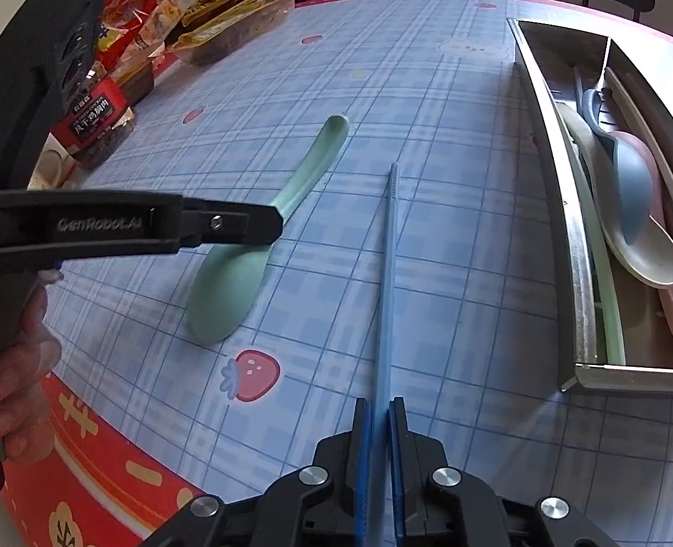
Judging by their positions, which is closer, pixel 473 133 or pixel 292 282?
pixel 292 282

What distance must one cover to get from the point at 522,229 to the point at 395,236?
6.1 cm

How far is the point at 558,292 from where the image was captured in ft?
0.413

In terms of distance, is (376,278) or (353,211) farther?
(353,211)

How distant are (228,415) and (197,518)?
91 millimetres

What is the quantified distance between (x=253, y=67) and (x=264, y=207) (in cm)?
28.3

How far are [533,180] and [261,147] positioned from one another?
17.9cm

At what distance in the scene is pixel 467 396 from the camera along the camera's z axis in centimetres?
11.9

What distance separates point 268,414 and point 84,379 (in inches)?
5.78

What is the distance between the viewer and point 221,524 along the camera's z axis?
5.5 centimetres

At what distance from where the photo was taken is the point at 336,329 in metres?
0.149

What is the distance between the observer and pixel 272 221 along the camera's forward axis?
0.534 ft

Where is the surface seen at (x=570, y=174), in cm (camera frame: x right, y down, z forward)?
(8.8, -4.2, 11.0)

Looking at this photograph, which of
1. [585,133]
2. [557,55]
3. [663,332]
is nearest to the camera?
[663,332]

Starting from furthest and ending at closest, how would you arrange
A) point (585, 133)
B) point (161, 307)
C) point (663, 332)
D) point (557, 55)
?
point (557, 55)
point (161, 307)
point (585, 133)
point (663, 332)

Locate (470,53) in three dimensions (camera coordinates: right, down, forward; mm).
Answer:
(109, -200, 251)

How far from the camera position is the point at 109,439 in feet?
0.507

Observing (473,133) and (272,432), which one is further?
(473,133)

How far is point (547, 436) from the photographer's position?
10.1cm

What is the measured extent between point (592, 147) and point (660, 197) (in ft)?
0.152

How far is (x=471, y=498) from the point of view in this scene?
60 millimetres

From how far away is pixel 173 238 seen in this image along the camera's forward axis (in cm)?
10.4

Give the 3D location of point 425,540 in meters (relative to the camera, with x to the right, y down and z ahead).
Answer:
(0.017, 0.055, 0.055)
